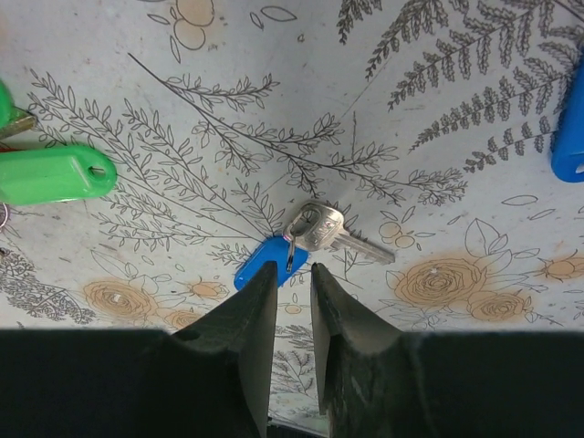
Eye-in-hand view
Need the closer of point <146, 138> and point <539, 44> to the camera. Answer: point <539, 44>
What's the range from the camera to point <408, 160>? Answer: 12.4 cm
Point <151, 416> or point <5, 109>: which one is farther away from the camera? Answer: point <5, 109>
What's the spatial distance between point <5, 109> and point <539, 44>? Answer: 16.1 cm
